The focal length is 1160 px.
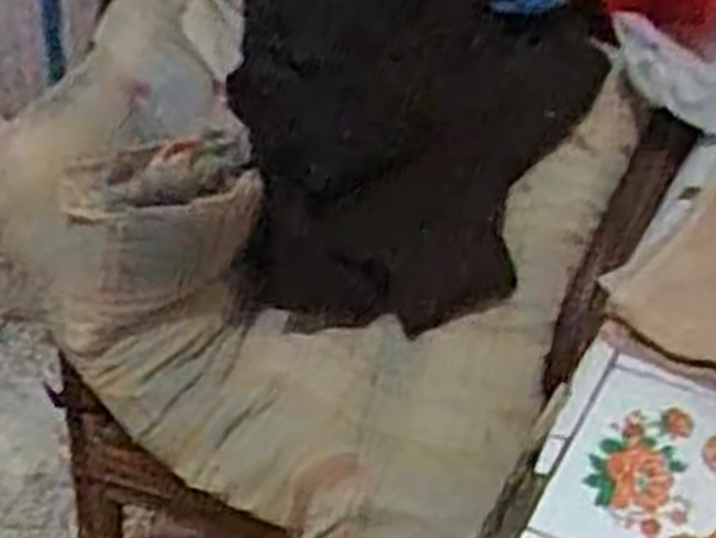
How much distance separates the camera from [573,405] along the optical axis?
0.742 m

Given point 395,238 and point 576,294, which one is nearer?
point 576,294

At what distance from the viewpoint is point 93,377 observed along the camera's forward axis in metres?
1.051

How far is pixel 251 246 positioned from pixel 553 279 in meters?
0.279

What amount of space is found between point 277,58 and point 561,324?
1.274 ft

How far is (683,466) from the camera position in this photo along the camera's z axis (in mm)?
697

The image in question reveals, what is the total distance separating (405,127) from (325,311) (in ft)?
0.771

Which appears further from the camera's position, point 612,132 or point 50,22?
point 50,22

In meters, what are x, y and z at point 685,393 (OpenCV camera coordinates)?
(0.214, 0.081, 0.747)

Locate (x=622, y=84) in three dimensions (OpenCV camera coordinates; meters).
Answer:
(0.247, -0.171, 1.078)

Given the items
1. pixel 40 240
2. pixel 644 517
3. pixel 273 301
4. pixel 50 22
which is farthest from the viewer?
pixel 50 22

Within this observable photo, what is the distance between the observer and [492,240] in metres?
1.120

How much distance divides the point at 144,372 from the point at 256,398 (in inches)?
4.39

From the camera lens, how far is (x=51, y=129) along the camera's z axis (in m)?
1.045

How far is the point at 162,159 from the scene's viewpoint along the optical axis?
0.941m

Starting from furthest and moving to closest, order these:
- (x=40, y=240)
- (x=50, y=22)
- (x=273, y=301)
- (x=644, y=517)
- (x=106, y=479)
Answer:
(x=50, y=22) > (x=106, y=479) > (x=273, y=301) > (x=40, y=240) > (x=644, y=517)

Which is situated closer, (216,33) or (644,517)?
(644,517)

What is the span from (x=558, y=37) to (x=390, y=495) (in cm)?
50.1

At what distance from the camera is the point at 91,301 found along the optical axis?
99.7 centimetres

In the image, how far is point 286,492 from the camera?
1.047 meters

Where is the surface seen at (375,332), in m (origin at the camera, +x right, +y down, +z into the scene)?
(0.017, 0.063, 1.148)

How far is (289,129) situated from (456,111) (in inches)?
7.50

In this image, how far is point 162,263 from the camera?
1015mm
